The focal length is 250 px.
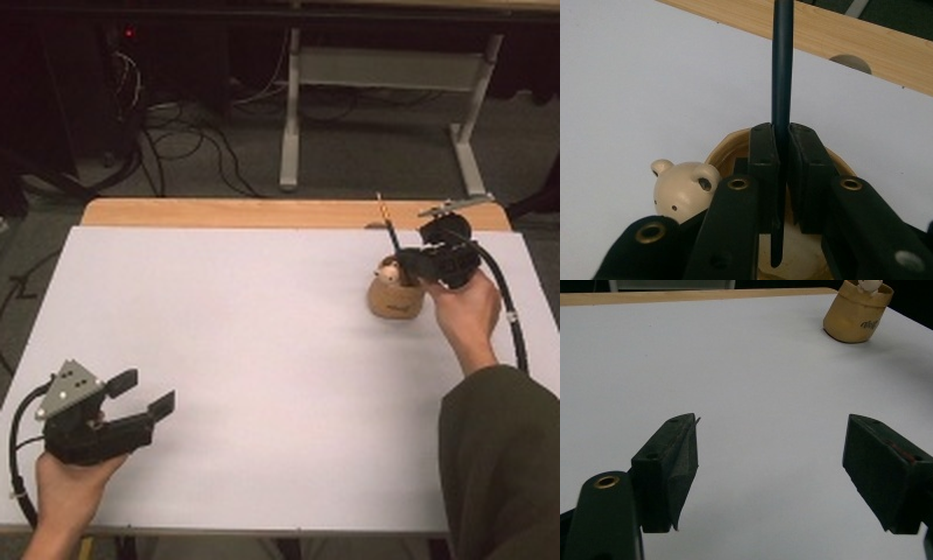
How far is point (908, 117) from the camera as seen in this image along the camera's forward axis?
21.0 centimetres

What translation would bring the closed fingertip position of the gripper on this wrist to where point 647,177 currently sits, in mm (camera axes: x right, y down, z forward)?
(-92, 21, 92)

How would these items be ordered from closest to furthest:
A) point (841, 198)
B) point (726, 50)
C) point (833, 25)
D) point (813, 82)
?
1. point (841, 198)
2. point (813, 82)
3. point (726, 50)
4. point (833, 25)

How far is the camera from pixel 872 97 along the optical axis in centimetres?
22.1

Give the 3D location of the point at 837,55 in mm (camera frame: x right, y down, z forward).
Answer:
(101, -94, 277)

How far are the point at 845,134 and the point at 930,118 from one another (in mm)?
76

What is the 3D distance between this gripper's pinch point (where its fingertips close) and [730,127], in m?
0.112

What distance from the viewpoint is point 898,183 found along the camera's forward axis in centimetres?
18.4

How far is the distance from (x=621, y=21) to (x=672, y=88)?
124 mm

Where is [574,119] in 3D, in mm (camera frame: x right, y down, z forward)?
(-156, -19, 237)

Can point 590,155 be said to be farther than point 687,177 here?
Yes

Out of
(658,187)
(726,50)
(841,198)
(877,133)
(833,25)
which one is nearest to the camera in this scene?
(841,198)

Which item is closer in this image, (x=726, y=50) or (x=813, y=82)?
(x=813, y=82)

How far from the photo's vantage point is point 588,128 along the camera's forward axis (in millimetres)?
230

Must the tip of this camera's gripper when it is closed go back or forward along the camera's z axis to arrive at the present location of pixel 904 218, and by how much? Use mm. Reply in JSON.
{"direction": "forward", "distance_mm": 60}

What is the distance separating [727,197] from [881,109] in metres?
0.197

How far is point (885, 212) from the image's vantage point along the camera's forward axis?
0.197 ft

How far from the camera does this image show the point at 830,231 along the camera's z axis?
7.6 centimetres

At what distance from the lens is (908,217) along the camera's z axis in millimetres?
172

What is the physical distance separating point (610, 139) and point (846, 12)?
1541 mm

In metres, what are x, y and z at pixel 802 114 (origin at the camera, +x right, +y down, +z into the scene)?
(0.050, -0.022, 0.219)

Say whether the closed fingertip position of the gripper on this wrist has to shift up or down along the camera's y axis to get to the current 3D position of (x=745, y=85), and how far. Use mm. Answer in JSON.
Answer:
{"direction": "up", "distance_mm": 60}

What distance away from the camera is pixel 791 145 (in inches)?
3.81

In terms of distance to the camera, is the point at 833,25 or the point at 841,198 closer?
the point at 841,198

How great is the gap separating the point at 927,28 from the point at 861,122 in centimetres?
151.9

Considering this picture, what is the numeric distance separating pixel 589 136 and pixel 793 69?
19.5cm

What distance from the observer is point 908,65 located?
263 millimetres
